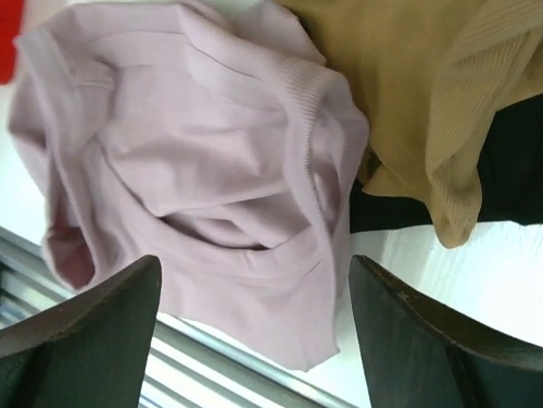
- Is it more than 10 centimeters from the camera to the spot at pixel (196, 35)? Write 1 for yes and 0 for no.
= 1
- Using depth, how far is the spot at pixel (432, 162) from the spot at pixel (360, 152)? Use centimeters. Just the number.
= 4.8
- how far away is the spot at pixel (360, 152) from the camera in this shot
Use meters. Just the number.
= 0.235
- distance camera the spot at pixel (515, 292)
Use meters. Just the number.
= 0.253
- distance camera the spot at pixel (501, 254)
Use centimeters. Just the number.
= 25.3
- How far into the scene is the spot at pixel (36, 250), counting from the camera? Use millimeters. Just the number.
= 434
